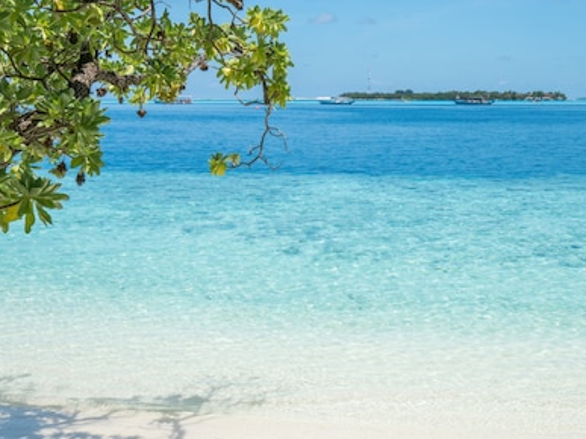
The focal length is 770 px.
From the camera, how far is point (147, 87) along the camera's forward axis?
3540 mm

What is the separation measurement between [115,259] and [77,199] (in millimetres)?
7241

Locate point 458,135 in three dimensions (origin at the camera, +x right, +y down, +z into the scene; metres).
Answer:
(10.70, -5.44, 49.59)

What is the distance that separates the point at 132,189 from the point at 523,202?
946cm

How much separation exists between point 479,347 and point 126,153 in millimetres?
29786

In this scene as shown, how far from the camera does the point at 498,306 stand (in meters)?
8.14

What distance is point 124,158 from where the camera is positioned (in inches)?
1257

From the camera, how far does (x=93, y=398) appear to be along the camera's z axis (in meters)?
5.57

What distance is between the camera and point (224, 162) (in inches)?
128

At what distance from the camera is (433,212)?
15.3 metres

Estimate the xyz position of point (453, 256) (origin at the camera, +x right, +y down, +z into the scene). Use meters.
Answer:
(2.24, 0.52, 10.75)

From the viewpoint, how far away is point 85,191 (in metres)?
19.0

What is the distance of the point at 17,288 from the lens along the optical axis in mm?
9133

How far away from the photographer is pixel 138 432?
4.82 m

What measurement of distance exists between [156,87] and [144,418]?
252cm

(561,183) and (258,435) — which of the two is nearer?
(258,435)

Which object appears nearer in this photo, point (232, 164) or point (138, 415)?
point (232, 164)

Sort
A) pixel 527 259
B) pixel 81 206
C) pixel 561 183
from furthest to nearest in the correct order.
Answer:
pixel 561 183 → pixel 81 206 → pixel 527 259

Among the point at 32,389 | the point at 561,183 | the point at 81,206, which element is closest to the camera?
the point at 32,389

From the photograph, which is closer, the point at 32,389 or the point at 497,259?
the point at 32,389

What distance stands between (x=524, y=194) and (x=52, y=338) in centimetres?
1390

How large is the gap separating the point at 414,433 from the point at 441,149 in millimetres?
32647

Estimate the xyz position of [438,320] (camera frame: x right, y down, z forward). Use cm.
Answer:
(144, 99, 765)
